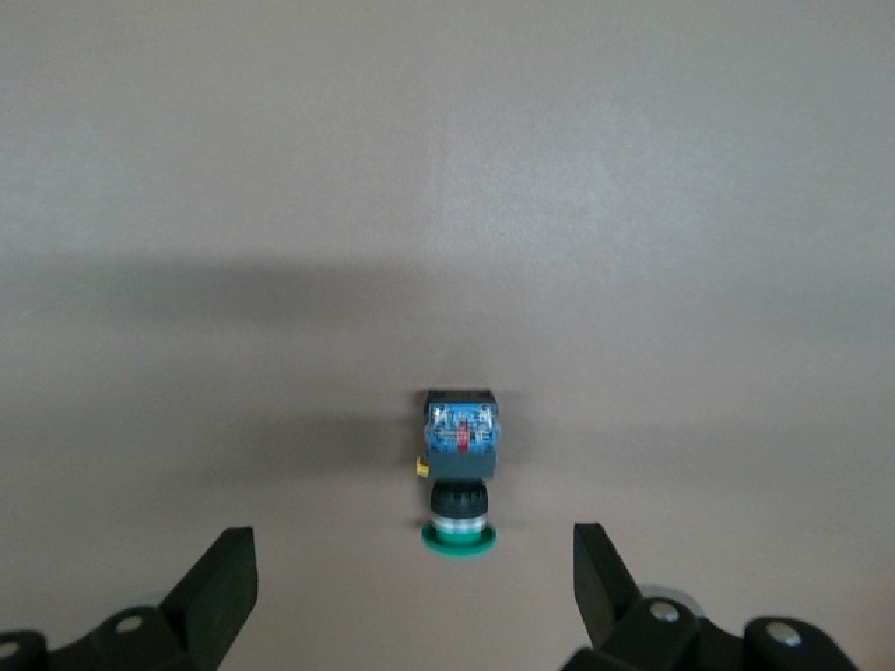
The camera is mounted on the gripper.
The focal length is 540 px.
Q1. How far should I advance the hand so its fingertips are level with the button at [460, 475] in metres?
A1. 0.083 m

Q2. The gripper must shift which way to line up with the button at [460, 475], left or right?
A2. right

